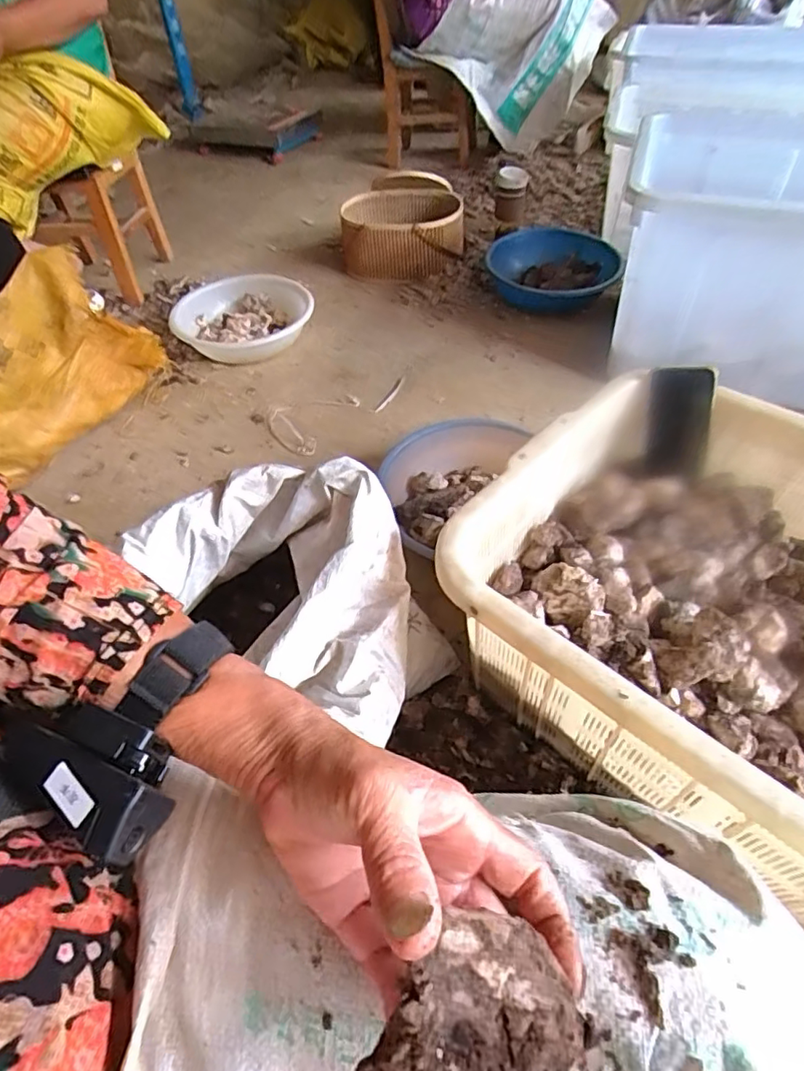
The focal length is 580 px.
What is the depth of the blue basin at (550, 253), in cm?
138.9
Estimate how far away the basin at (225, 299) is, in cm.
136.4
